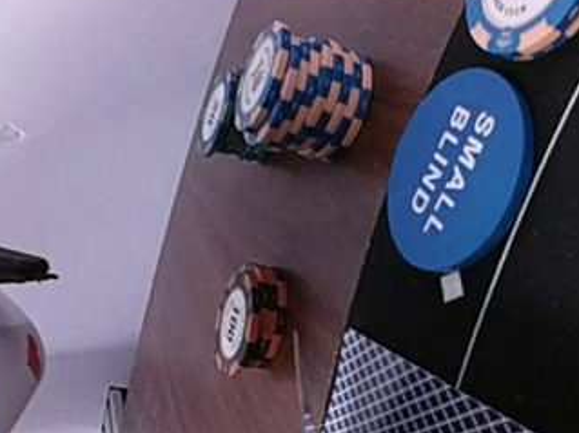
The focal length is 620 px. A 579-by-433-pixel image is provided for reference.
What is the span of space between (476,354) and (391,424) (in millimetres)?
33

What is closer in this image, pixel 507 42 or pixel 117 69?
pixel 507 42

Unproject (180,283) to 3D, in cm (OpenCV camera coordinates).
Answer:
(-6.6, 4.0, 36.9)

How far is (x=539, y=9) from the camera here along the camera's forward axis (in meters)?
0.114

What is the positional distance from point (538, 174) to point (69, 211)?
0.436m

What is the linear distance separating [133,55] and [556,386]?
1.390 feet

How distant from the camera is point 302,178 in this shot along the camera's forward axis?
0.761ft

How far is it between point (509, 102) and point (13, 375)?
12.6 centimetres

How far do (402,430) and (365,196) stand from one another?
75 mm

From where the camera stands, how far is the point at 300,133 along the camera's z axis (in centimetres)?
19.7

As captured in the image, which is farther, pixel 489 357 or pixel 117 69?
pixel 117 69

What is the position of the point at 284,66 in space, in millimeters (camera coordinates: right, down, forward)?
(-2, -47, 191)

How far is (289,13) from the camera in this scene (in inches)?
11.63

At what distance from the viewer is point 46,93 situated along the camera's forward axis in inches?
17.78

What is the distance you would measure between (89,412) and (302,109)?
461 mm

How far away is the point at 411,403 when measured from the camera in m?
0.133

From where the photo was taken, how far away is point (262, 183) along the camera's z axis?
0.888 feet

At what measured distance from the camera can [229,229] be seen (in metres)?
0.301

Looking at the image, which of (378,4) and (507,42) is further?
(378,4)

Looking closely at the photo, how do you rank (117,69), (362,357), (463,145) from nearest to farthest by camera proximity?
(463,145) < (362,357) < (117,69)

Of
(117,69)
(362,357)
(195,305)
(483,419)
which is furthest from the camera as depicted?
(117,69)

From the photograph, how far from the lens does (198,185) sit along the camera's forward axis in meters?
0.383

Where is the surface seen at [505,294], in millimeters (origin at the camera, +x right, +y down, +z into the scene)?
(43, 15, 116)
